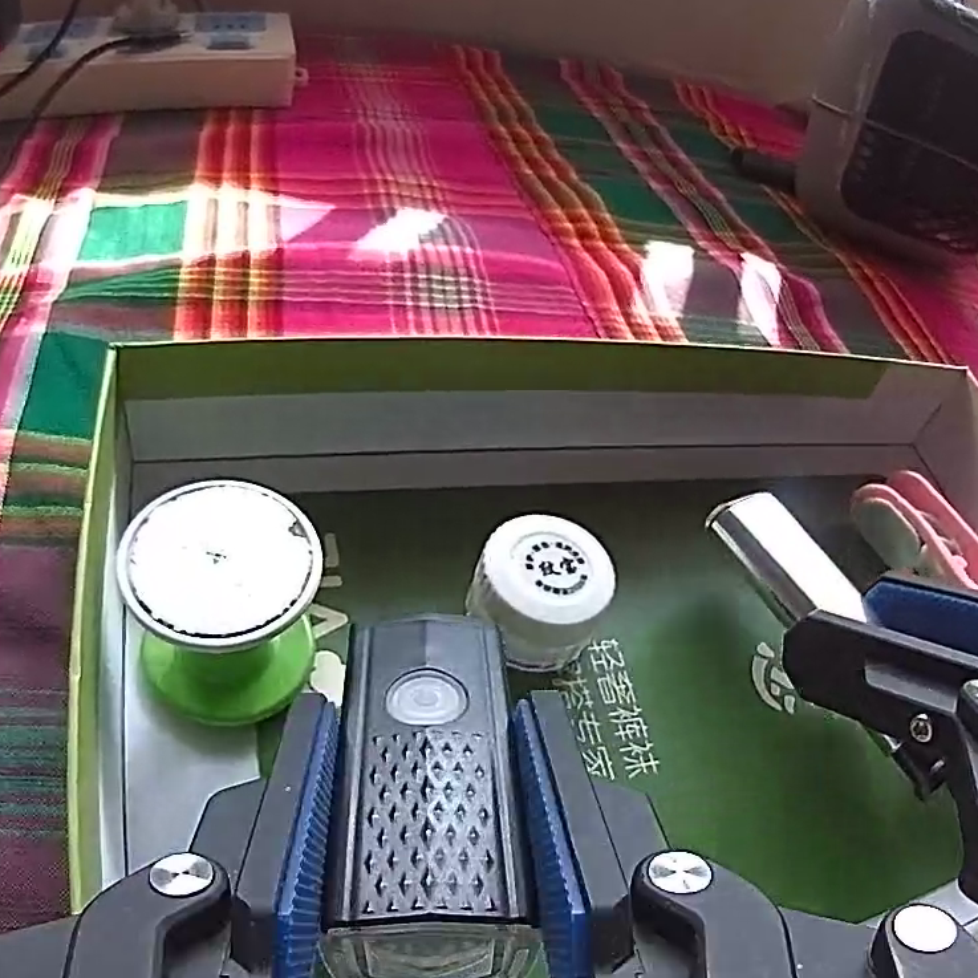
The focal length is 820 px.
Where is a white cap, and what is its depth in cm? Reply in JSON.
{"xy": [542, 584], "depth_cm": 15.5}
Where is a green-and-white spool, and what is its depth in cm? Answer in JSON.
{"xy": [218, 565], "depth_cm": 13.0}
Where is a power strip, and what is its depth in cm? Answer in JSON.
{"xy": [232, 56], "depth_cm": 30.8}
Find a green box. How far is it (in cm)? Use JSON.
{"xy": [409, 446], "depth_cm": 19.2}
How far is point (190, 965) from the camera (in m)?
0.069
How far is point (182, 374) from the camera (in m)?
0.167
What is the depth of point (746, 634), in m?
0.178
